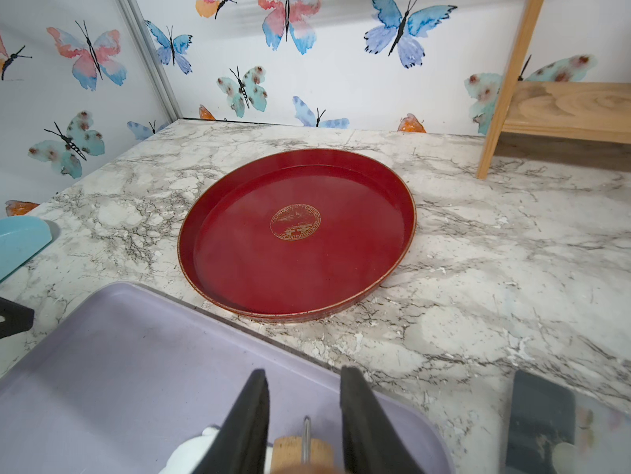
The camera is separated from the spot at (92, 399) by 22.4 cm.
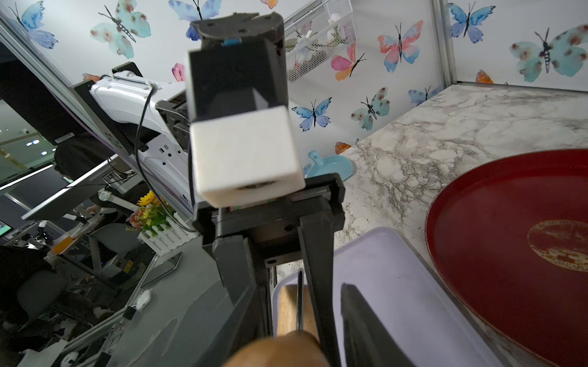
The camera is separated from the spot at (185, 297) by 56.7 cm.
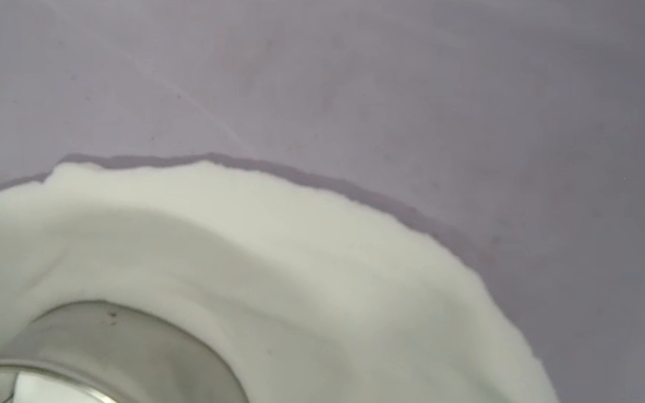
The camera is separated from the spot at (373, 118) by 9.7 cm.
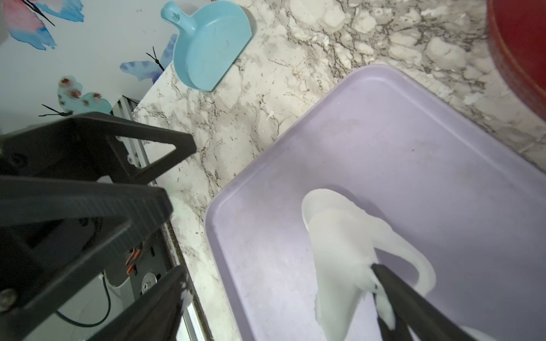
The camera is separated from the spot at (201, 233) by 25.7 cm.
